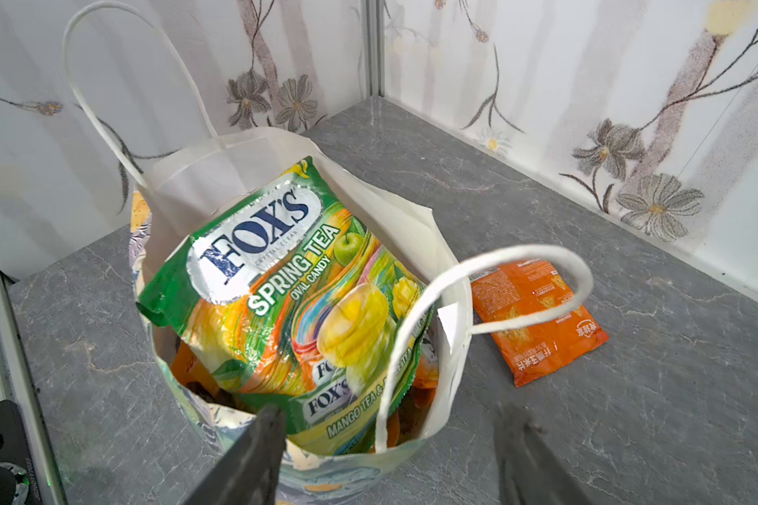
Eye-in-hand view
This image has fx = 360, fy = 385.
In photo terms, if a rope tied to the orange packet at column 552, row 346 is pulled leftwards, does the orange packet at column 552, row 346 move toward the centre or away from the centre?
toward the centre
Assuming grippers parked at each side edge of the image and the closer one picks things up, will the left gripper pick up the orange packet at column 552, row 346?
no
